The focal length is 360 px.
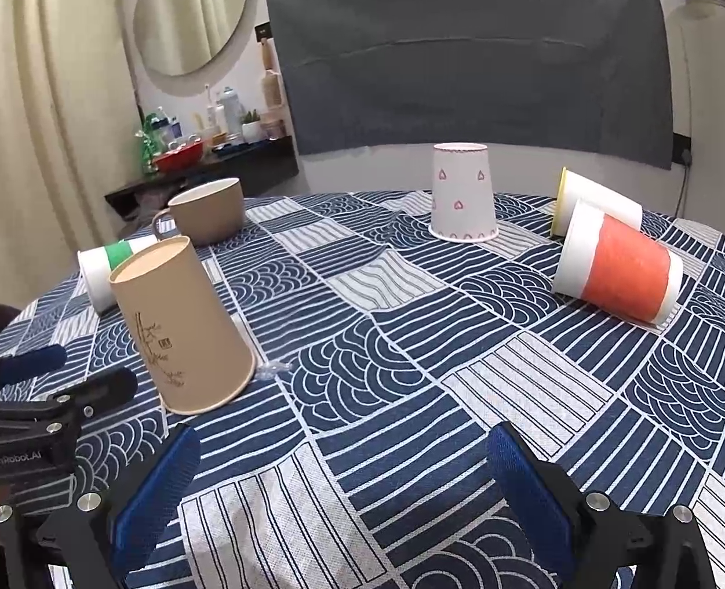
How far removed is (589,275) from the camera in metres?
0.201

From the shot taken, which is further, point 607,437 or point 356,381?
point 356,381

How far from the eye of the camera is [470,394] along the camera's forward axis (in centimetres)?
17.5

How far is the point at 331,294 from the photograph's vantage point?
281 millimetres

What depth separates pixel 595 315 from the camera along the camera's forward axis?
21.8 centimetres

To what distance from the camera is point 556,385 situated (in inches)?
6.75

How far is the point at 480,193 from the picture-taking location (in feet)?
1.047

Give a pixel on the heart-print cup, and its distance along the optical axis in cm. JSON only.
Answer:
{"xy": [461, 199], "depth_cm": 32.2}

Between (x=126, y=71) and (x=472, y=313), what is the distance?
154.3cm

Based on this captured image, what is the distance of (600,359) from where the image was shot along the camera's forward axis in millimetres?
181

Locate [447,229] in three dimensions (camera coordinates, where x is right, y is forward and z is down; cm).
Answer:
(8.4, 34.2, -6.4)

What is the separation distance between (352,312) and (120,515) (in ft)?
0.678

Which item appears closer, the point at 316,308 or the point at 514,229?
the point at 316,308

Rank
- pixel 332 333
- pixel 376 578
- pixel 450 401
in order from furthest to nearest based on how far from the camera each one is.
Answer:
pixel 332 333 → pixel 450 401 → pixel 376 578

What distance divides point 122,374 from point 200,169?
91.4 cm

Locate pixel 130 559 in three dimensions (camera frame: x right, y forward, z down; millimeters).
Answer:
(-53, 51, 59)

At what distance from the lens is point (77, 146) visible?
859 millimetres

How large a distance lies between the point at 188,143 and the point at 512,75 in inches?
41.70
